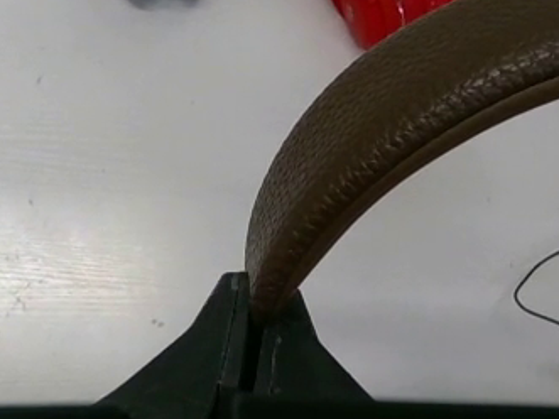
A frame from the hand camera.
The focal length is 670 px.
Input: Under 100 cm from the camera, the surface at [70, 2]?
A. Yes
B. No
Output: A
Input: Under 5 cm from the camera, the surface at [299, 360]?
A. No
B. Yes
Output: A
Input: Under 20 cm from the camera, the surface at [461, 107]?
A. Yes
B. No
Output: A
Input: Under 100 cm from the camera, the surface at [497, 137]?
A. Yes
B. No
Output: A
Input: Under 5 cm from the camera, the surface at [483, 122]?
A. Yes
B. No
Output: B
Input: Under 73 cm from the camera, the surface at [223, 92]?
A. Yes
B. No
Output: A
